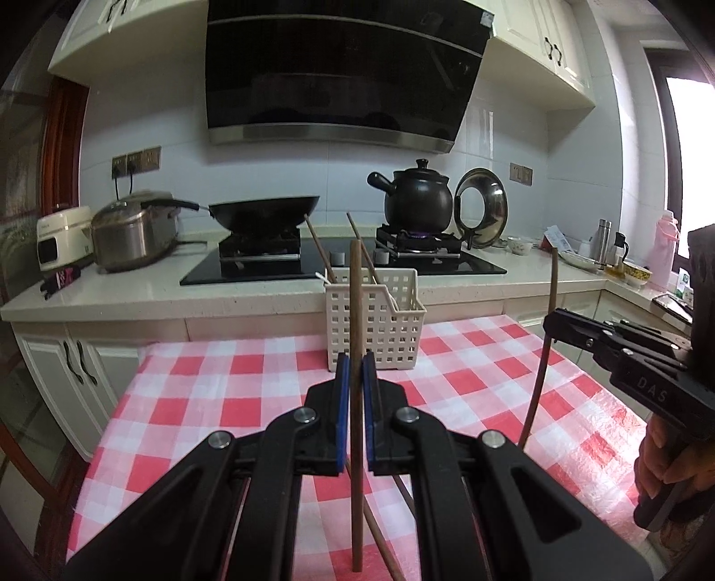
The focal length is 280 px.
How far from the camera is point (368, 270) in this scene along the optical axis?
1.479ft

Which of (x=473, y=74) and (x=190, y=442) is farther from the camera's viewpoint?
(x=473, y=74)

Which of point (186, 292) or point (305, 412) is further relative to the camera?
point (186, 292)

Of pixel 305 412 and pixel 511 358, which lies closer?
pixel 305 412

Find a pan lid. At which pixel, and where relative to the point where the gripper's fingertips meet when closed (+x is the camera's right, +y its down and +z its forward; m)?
(483, 210), offset (0.469, -0.345, 0.785)

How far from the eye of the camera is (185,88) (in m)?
0.687

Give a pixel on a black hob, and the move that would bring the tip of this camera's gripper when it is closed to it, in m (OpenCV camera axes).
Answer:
[313, 264], offset (-0.100, -0.105, 0.503)

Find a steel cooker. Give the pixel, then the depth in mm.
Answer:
(134, 233), 557 mm

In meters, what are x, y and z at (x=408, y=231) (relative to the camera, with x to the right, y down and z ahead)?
(0.147, -0.178, 0.763)

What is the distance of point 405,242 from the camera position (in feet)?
2.407

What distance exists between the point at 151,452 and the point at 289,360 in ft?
0.896

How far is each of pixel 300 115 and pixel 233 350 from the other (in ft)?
2.451

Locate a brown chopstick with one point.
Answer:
(355, 322)

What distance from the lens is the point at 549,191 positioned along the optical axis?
46.85 inches

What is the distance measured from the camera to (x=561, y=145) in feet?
3.331

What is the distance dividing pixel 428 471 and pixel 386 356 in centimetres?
36.9

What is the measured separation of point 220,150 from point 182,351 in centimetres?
77.4

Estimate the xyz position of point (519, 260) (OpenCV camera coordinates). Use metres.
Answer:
(0.584, -0.122, 0.861)

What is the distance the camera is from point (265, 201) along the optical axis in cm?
56.9

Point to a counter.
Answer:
(134, 286)

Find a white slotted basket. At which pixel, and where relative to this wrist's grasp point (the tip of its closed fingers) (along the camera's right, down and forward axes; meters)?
(380, 322), offset (0.034, 0.005, 0.265)

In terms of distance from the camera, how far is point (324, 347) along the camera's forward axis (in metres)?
0.489

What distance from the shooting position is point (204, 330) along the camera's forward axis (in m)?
0.477
